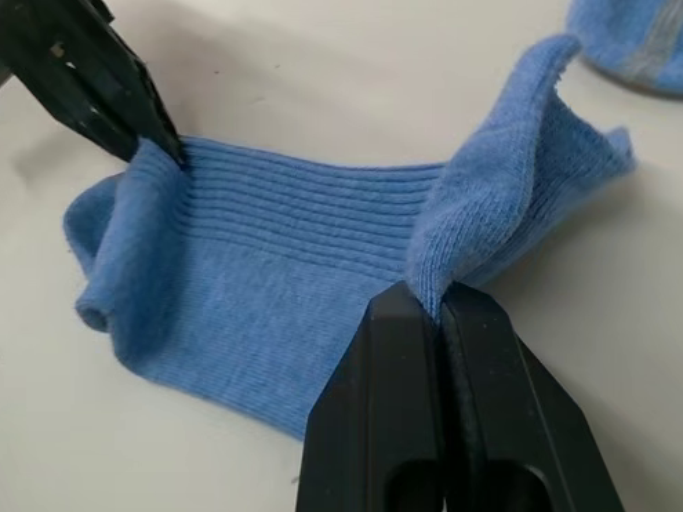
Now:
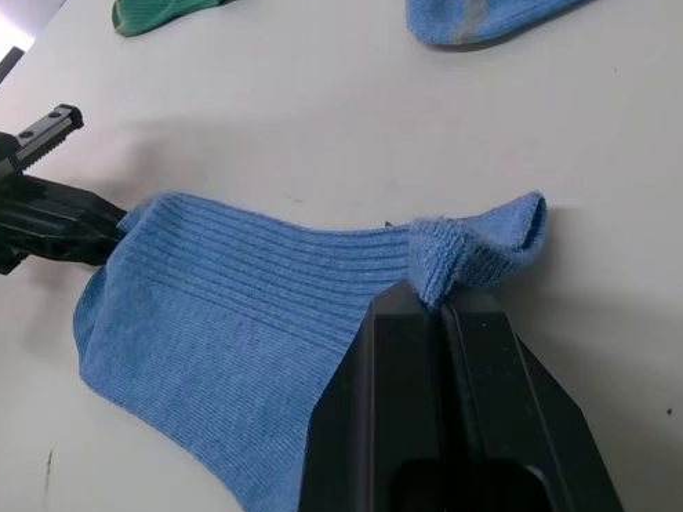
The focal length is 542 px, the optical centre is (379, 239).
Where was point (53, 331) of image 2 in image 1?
[33, 203]
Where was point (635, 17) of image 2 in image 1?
out of view
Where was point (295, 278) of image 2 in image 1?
[357, 292]
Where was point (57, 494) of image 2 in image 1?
out of view
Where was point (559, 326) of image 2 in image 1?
[676, 509]
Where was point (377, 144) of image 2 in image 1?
hidden
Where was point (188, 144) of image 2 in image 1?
[251, 46]
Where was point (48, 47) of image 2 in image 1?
out of view
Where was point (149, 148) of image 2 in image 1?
[202, 30]
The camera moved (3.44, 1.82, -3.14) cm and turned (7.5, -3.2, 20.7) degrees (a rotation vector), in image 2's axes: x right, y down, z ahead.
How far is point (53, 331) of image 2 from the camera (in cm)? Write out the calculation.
In image 1: (33, 203)
Lens distortion: small
Without the rotation = (33, 203) rotated by (-7.5, 3.2, -20.7) degrees = (91, 390)
Parallax in y = 390 − 331 = 59 px
Pixels from centre = 390 − 239 = 151 px
Depth = (focal length × move down − pixels from centre × move ahead) / parallax = (542 × 1.82 − 151 × (-3.14)) / 59 = (986.44 − (-474.14)) / 59 = 1460.58 / 59 = 24.8 cm
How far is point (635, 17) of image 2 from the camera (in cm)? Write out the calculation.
In image 1: out of view, so can't triangulate
Depth ≈ 15.1 cm
